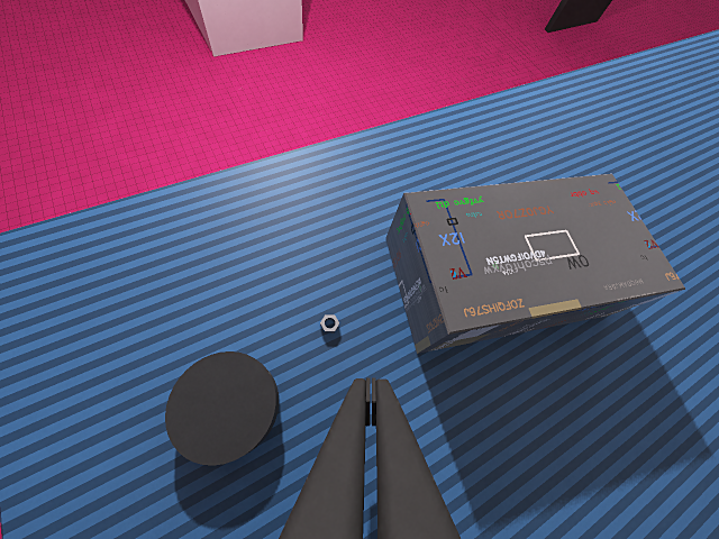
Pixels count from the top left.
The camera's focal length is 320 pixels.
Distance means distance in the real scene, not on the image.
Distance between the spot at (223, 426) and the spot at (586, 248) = 20.4 cm
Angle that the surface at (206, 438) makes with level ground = 0°
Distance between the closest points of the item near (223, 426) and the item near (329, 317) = 3.6 cm
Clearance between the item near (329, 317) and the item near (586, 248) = 4.2 cm
